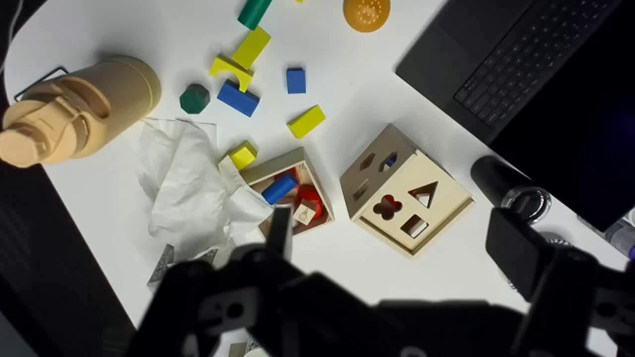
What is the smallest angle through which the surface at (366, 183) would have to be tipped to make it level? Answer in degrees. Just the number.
90
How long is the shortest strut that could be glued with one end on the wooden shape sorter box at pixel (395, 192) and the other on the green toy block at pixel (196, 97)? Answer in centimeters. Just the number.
25.2
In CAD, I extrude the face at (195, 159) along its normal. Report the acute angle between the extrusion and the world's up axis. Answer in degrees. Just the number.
32
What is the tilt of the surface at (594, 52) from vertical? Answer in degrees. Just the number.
77
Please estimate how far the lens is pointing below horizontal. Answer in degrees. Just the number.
64
